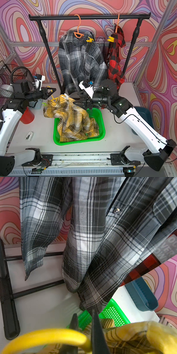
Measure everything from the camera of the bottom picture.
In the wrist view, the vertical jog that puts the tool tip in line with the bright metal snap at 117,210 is 3.5 inches up.
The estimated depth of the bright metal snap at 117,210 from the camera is 9.1 inches.
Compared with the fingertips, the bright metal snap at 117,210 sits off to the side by 3.5 inches to the right.
